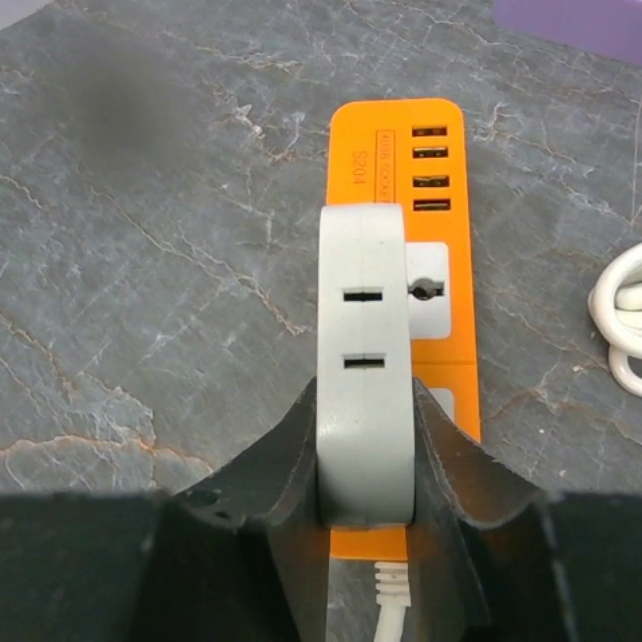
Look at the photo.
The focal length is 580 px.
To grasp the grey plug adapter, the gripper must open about 1.7 centimetres.
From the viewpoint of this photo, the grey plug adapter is 10.3 centimetres away.
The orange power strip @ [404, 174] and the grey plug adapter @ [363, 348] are 11.3 centimetres apart.
